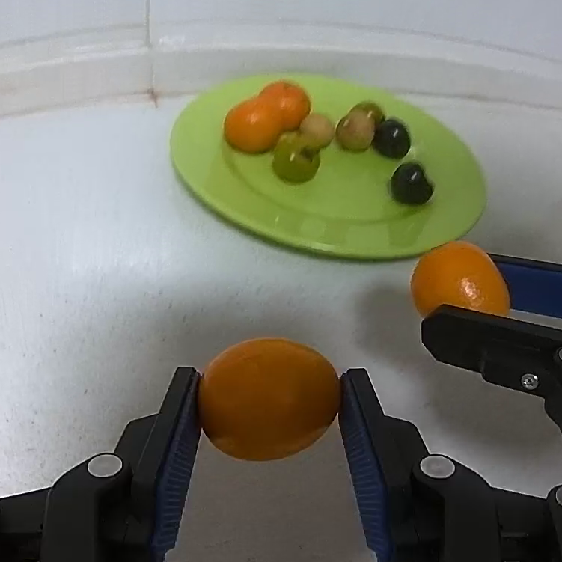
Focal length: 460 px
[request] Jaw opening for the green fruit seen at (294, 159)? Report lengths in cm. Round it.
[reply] 3 cm
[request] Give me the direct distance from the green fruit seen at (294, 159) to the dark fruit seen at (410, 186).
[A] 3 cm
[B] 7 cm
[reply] [B] 7 cm
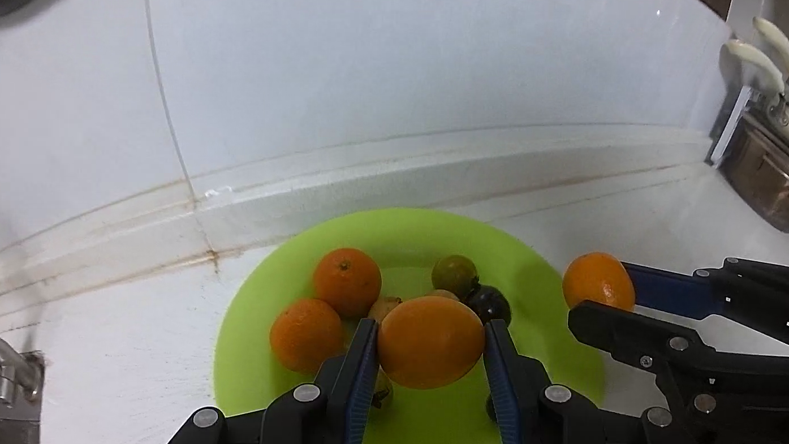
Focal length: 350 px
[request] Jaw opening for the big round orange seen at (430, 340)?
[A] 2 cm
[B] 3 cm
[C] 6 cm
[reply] [B] 3 cm
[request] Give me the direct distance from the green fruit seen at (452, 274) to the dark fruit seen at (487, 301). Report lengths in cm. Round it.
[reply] 3 cm
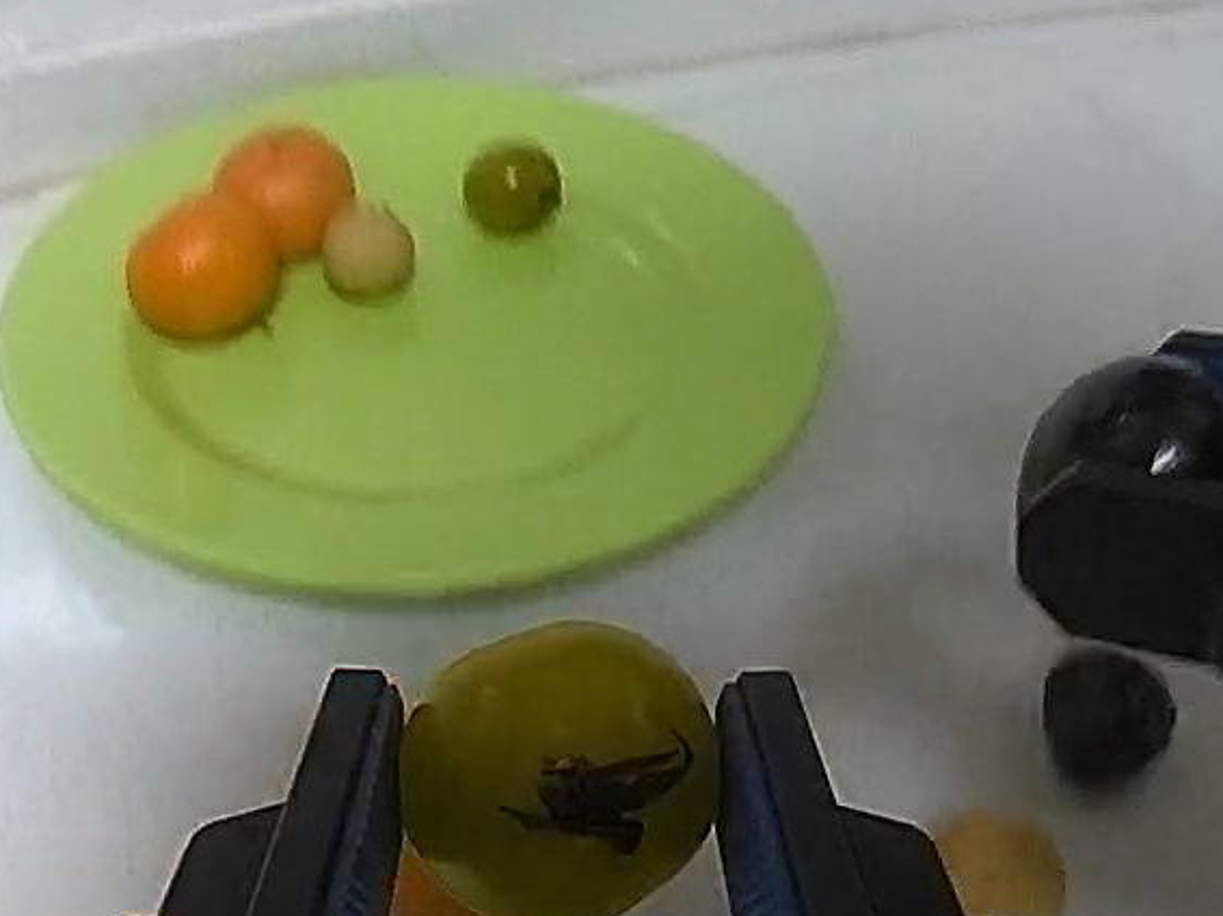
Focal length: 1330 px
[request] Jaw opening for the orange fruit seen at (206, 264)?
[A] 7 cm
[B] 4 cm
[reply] [B] 4 cm
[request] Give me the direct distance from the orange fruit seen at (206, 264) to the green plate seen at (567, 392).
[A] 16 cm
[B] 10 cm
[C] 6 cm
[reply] [B] 10 cm
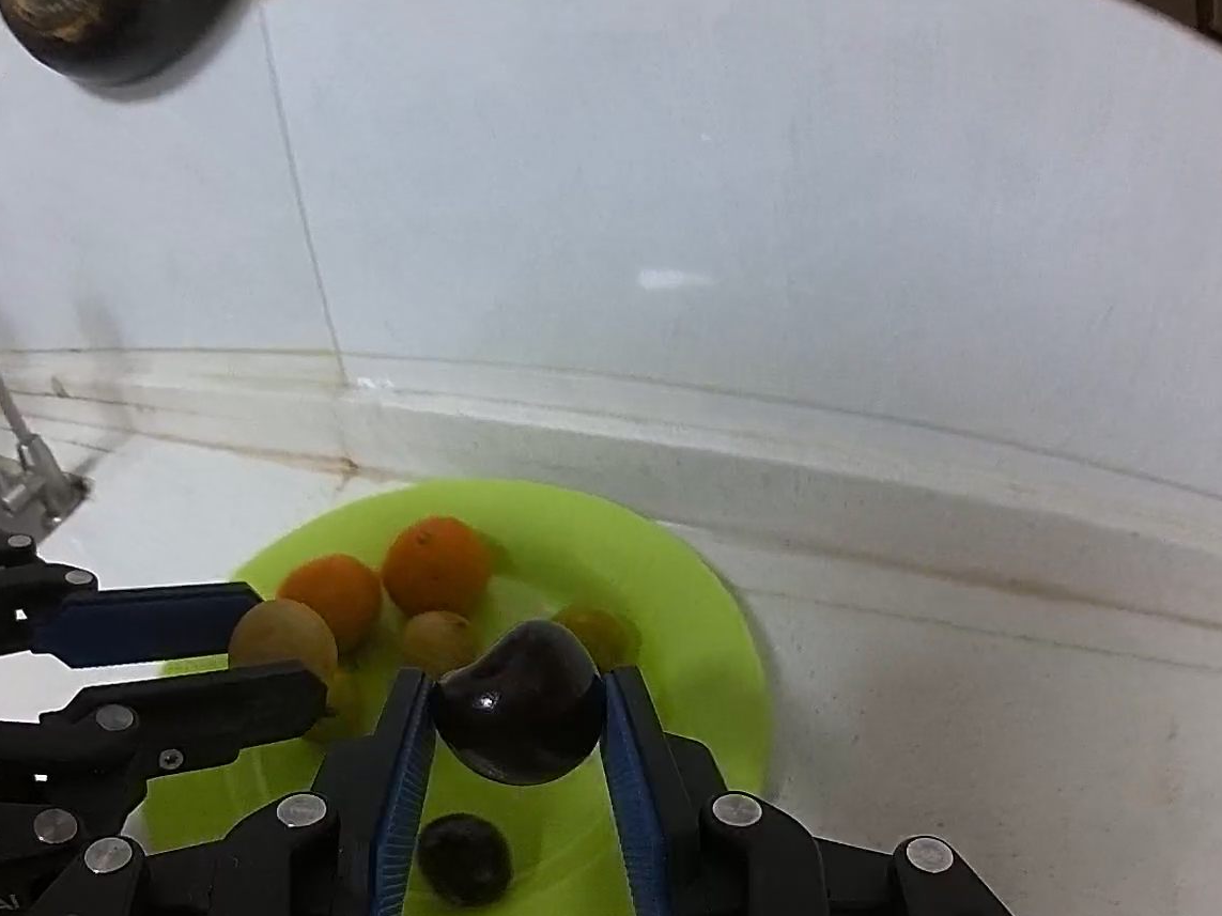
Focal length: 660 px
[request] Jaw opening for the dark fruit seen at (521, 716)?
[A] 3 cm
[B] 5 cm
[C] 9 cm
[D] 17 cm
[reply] [A] 3 cm
